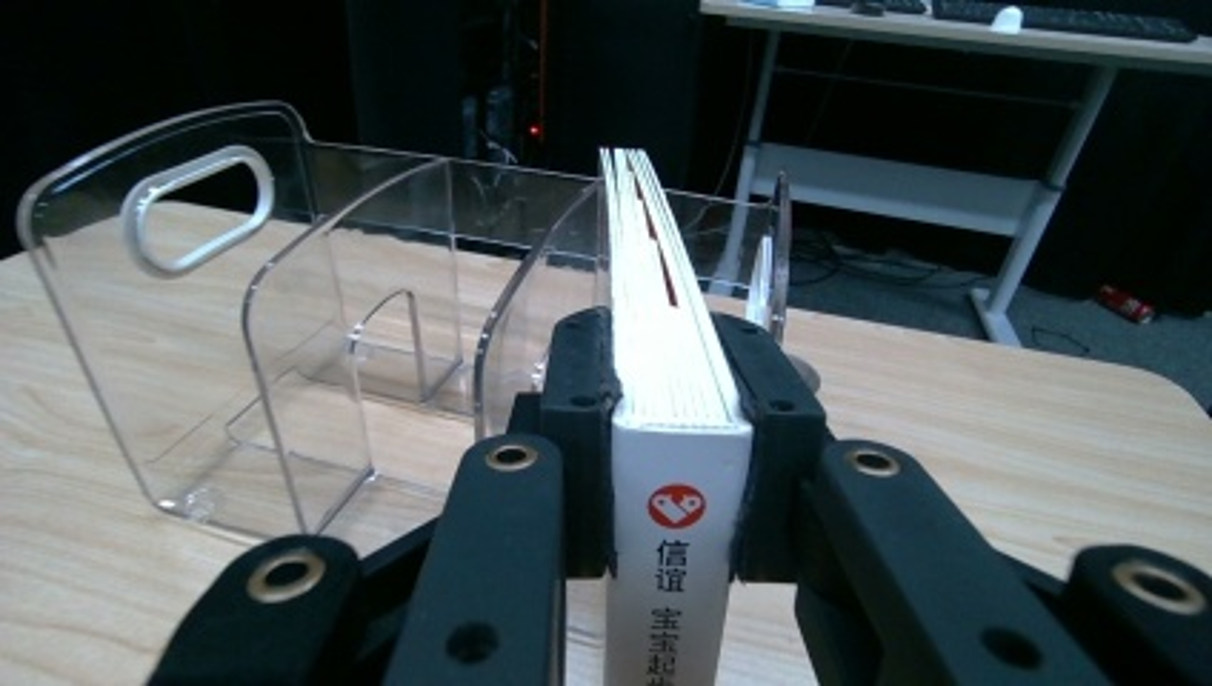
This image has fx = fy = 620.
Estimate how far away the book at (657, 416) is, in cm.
7.8
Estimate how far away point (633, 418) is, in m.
0.076
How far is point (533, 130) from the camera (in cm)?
176.4
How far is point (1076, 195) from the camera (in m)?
1.717
